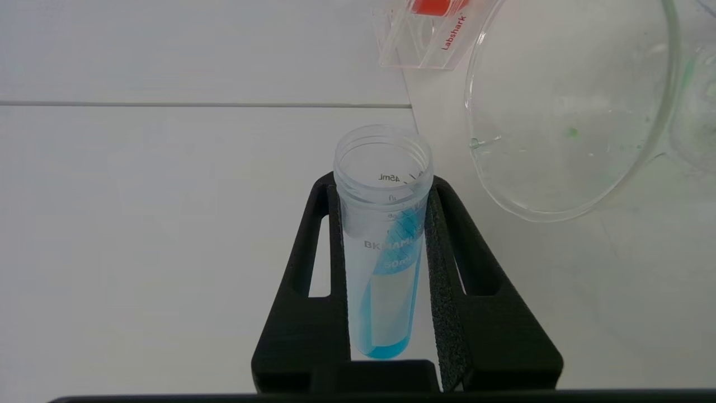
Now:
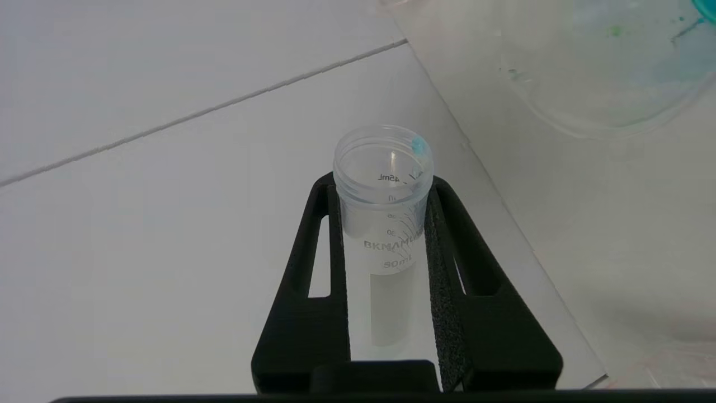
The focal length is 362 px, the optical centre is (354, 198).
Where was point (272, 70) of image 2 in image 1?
[278, 89]
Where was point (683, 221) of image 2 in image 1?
[613, 347]
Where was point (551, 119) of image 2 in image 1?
[518, 213]
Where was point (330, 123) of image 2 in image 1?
[314, 154]
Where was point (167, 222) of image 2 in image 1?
[118, 194]
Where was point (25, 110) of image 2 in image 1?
[25, 45]
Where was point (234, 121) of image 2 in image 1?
[224, 122]
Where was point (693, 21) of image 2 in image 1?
[654, 154]
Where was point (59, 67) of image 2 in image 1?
[78, 19]
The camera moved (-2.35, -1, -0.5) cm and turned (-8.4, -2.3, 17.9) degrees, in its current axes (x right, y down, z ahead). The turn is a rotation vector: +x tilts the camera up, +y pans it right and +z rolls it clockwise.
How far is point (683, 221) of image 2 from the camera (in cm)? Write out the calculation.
In image 1: (613, 347)
Lens distortion: small
Without the rotation = (613, 347) rotated by (8.4, 2.3, -17.9) degrees = (652, 205)
Parallax in x = 652 - 683 = -31 px
Pixels from centre = 652 - 354 = 298 px
Depth = (focal length · move right - pixels from centre · move ahead) / parallax = (362 · (-2.35) - 298 · (-0.5)) / (-31) = (-850.7 - (-149)) / (-31) = -701.7 / (-31) = 22.6 cm
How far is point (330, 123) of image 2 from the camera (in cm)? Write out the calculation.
In image 1: (314, 154)
Lens distortion: small
Without the rotation = (314, 154) rotated by (8.4, 2.3, -17.9) degrees = (307, 113)
Parallax in x = 307 - 330 = -23 px
Pixels from centre = 307 - 354 = -47 px
Depth = (focal length · move right - pixels from centre · move ahead) / parallax = (362 · (-2.35) - (-47) · (-0.5)) / (-23) = (-850.7 - 23.5) / (-23) = -874.2 / (-23) = 38.0 cm
